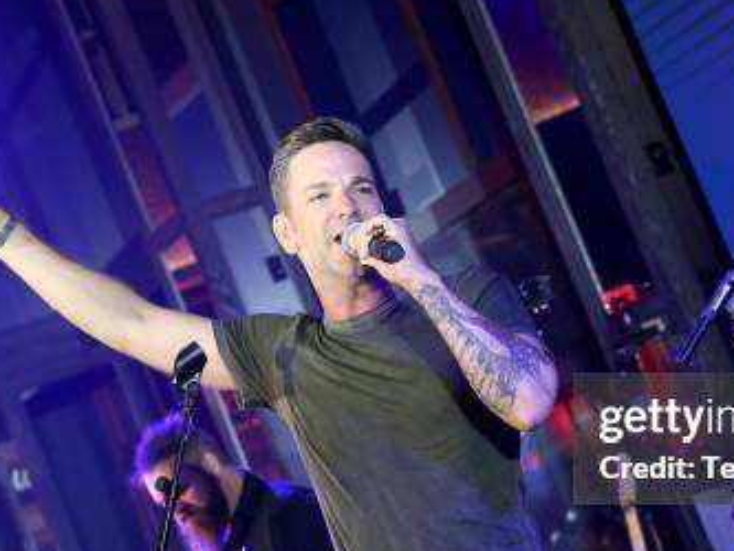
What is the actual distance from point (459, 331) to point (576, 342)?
153 inches

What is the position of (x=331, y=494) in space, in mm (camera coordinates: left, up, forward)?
(59, -371, 2444)

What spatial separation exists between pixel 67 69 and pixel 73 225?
1.06 metres

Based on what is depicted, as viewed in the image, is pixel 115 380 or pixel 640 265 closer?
pixel 640 265

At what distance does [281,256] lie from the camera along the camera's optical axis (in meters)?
7.60

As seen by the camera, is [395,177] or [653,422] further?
[395,177]

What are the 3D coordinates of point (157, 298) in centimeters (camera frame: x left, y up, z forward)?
(125, -14, 874)

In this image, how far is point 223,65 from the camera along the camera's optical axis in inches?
305

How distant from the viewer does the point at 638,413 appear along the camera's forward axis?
5.67 metres

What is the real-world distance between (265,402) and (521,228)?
361 cm

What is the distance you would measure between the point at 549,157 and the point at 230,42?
2.42 metres

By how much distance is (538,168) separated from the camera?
5.87 meters

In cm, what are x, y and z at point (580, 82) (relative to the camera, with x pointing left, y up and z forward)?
(-82, 74, 550)

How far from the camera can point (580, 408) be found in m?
6.08

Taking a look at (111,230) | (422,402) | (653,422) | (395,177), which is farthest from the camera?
(111,230)

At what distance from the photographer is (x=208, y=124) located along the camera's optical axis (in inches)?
317

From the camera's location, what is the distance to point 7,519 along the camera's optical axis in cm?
922

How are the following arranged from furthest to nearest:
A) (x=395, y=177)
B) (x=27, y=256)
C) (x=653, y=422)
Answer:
(x=395, y=177), (x=653, y=422), (x=27, y=256)

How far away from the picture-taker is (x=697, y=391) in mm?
5389

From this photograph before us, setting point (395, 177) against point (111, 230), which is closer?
point (395, 177)

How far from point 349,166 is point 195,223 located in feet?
16.8

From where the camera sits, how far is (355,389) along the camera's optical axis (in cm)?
246

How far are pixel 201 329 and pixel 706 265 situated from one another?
3123 millimetres
